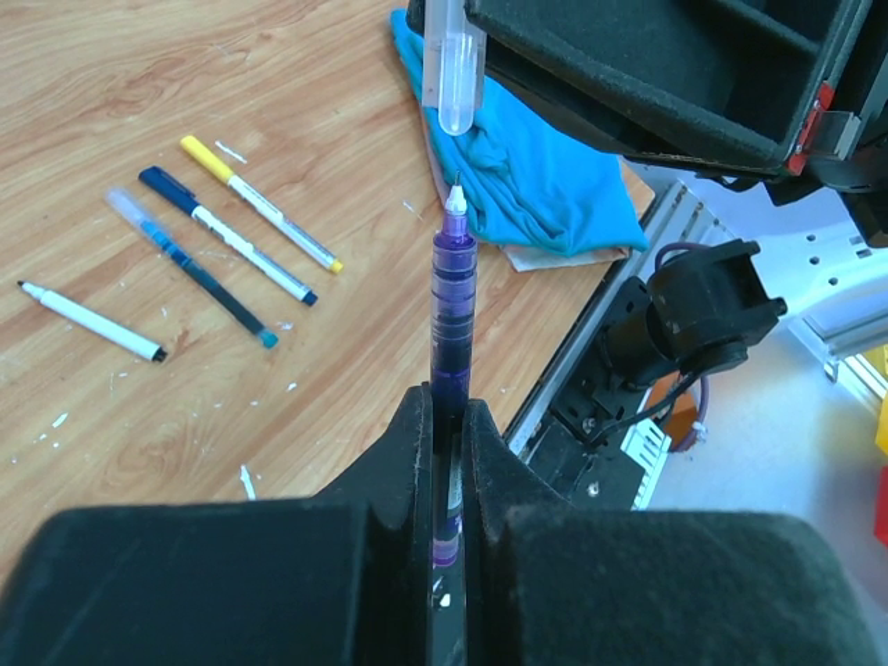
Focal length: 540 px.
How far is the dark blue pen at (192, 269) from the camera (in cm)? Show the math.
Physical size ≈ 14.3 cm
Endpoints: (110, 190), (272, 346)
Size in the image = √((272 - 110)² + (346 - 190)²) = 225 px
Distance = focal length · physical size / size in the image = 540 · 14.3 / 225 = 34.3 cm
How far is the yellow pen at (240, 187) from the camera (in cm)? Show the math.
Physical size ≈ 14.3 cm
Endpoints: (183, 138), (339, 271)
Size in the image = √((339 - 183)² + (271 - 138)²) = 205 px
Distance = focal length · physical size / size in the image = 540 · 14.3 / 205 = 37.7 cm
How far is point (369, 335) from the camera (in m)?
0.395
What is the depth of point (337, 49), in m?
0.498
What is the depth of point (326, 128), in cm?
45.3
